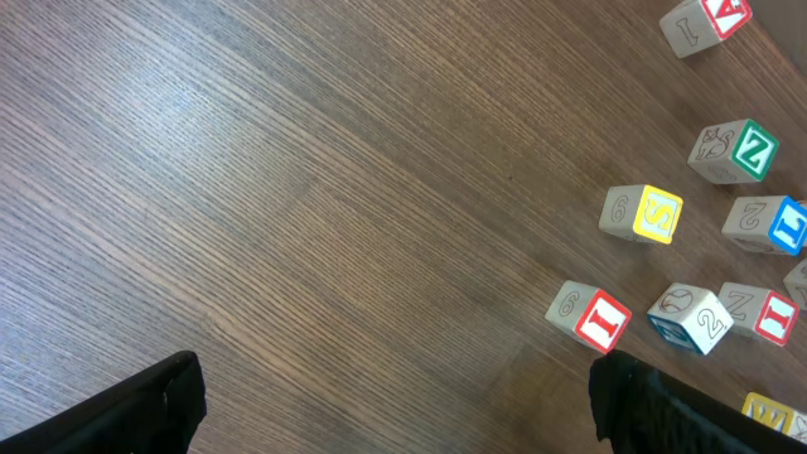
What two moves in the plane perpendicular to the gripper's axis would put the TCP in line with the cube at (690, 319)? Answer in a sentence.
The in-plane displacement from the gripper axis to the cube at (690, 319) amounts to 7 inches right and 4 inches down.

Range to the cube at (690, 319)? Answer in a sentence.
The camera is separated from the cube at (690, 319) by 10 inches.

